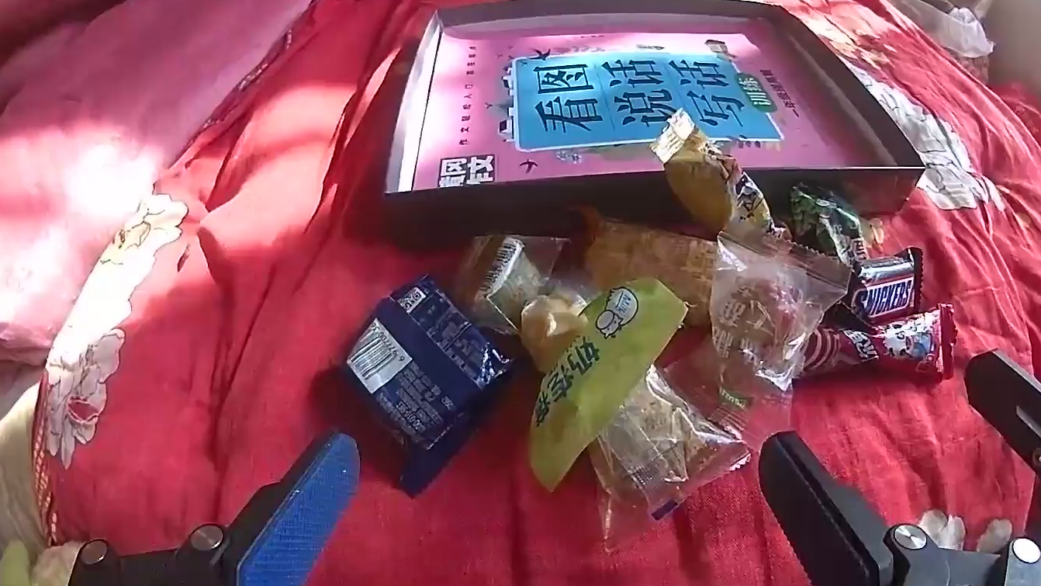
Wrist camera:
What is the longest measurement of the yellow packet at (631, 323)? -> About 77 millimetres.
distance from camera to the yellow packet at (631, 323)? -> About 161 millimetres.
